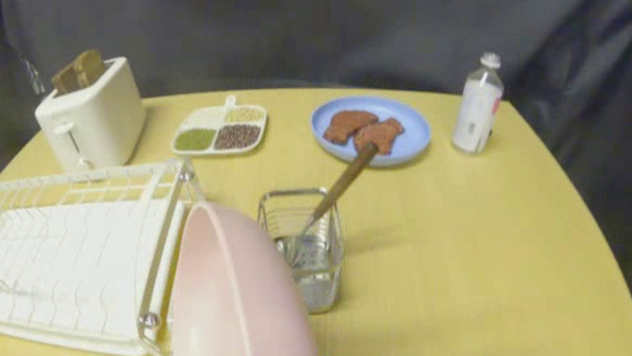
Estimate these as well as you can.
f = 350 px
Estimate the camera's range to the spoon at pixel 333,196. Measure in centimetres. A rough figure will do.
approximately 32 centimetres
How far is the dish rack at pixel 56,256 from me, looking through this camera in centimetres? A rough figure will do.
approximately 37 centimetres
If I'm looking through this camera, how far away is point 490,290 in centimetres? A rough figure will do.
approximately 36 centimetres
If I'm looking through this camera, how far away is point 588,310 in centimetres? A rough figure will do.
approximately 33 centimetres
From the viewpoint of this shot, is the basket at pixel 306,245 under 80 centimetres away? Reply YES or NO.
YES
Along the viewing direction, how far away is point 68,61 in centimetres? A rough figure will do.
approximately 74 centimetres
